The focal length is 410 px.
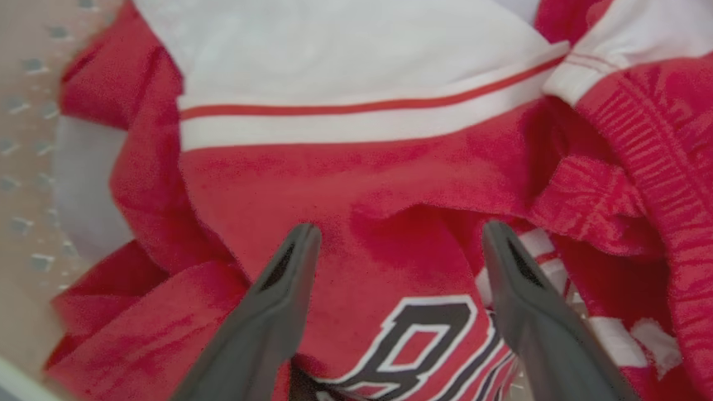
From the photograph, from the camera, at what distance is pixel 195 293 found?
12.1cm

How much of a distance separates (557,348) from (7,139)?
16.0cm

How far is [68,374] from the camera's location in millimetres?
114

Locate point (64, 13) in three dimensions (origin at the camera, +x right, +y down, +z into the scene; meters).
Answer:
(-0.093, -0.060, 0.133)

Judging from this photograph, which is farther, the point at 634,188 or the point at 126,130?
the point at 126,130

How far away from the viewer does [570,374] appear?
0.205 feet

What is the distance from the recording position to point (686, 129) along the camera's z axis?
0.105 metres

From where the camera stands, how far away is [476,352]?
0.122 metres

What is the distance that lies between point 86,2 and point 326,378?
0.466ft

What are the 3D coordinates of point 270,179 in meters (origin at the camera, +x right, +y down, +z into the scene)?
(-0.025, -0.006, 0.125)

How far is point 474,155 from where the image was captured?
0.132 meters

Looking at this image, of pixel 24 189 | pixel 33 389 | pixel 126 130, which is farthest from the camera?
pixel 126 130

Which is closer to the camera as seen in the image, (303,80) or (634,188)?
(634,188)

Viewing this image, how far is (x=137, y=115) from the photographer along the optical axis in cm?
15.2

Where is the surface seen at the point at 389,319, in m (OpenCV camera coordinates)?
(0.010, 0.035, 0.116)

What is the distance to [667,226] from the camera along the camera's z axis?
0.103 meters

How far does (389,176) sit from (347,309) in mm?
42

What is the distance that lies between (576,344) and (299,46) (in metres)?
0.131

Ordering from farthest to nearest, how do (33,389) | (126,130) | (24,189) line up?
(126,130)
(24,189)
(33,389)

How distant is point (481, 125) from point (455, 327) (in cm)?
6.9

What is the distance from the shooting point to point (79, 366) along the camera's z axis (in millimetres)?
115

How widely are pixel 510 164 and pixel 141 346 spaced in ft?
0.411
